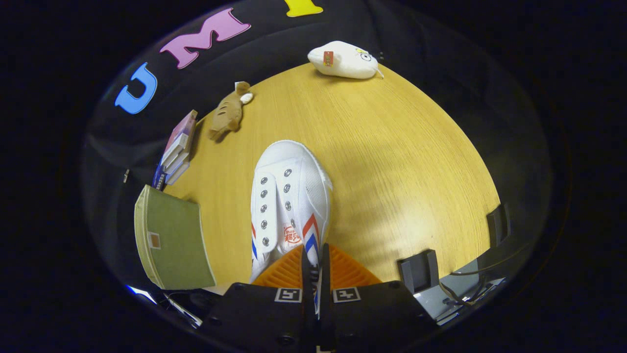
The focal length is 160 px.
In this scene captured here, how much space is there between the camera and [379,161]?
0.248m

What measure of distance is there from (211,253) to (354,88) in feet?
1.929

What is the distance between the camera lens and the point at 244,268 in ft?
0.860

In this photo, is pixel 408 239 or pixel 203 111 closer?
pixel 408 239

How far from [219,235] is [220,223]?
0.032 meters

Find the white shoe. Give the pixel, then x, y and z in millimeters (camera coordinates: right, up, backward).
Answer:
(288, 206), at (-27, -25, -145)

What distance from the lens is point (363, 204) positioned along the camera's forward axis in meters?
0.236

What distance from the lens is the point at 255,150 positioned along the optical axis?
1.157 feet

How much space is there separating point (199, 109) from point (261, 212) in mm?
827

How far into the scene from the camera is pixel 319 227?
133 mm

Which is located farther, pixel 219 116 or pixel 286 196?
pixel 219 116

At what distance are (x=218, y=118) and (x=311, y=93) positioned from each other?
0.286 metres

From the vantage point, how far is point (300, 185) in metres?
0.144

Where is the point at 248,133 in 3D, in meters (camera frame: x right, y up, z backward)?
(-0.189, 0.153, -0.388)

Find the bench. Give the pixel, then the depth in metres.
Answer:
[392,162], 0.241 metres

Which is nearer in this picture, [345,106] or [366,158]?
[366,158]

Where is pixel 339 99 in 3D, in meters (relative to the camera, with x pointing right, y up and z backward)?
(0.048, 0.222, -0.325)

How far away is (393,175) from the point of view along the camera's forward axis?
23.4 cm

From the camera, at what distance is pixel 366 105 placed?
29.5cm

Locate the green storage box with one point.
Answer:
(171, 240)
